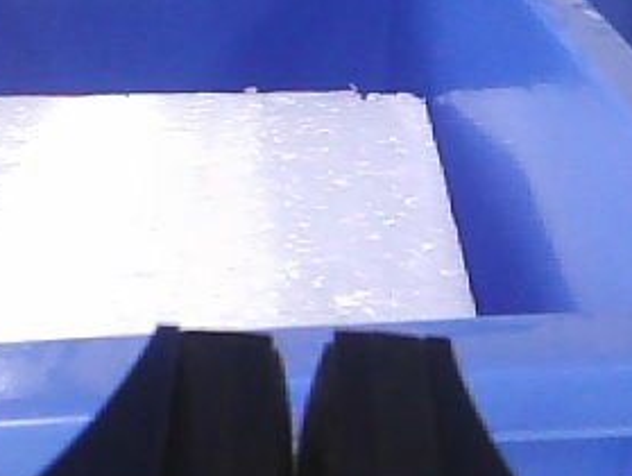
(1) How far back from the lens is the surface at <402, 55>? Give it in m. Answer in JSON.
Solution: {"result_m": 0.58}
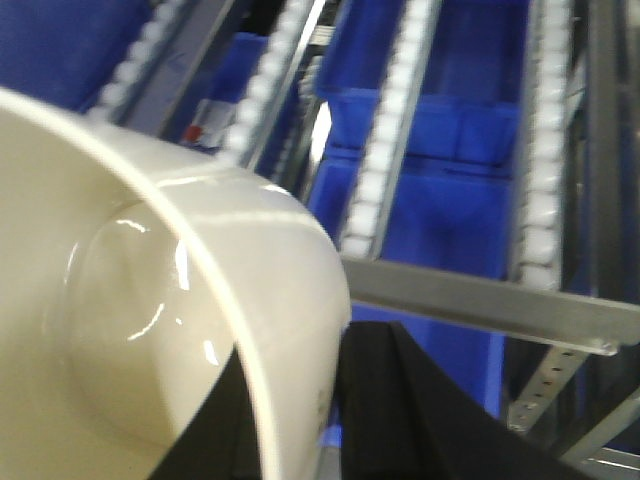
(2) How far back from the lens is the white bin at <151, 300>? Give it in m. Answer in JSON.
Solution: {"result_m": 0.17}
